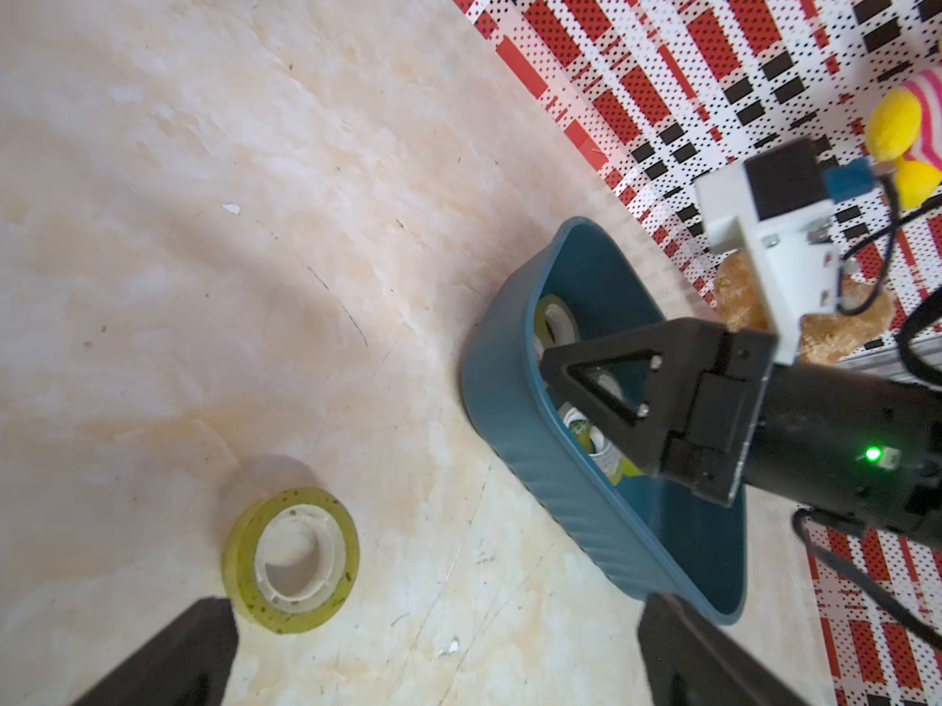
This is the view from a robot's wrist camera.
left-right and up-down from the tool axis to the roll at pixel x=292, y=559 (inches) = left: 2.2, down: 2.2
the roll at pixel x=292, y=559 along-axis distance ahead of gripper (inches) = 2.5
